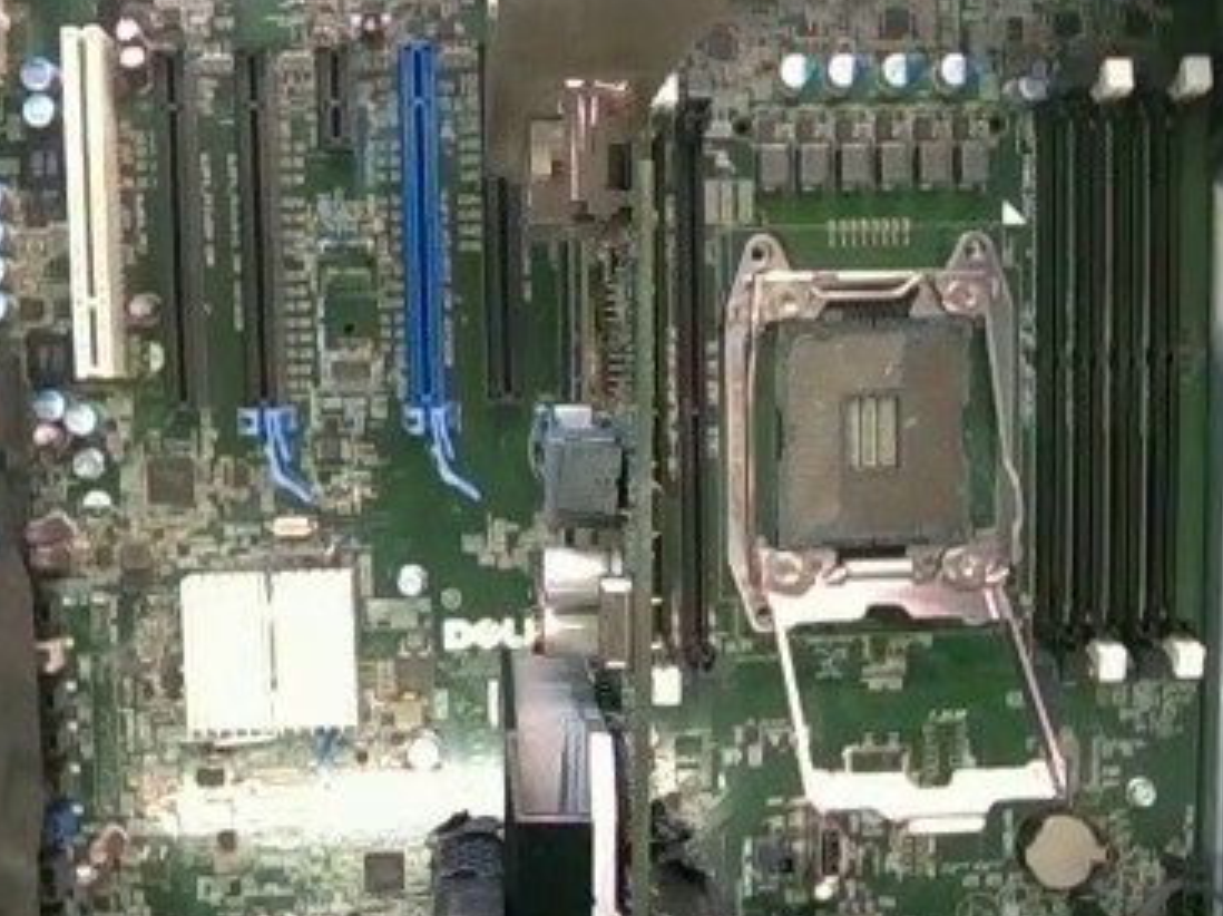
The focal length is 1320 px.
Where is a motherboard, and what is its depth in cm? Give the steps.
Location: (339, 389)
Edge pixels: (30, 400), (1202, 359)
Apparent size = √((1202 − 30)² + (400 − 359)²) = 1173 px
Actual size ≈ 30.4 cm
Depth = focal length × actual size ÷ apparent size = 1320 × 30.4 ÷ 1173 = 34.2 cm
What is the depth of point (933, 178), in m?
0.338
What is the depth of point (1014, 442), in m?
0.345
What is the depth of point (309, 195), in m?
0.337
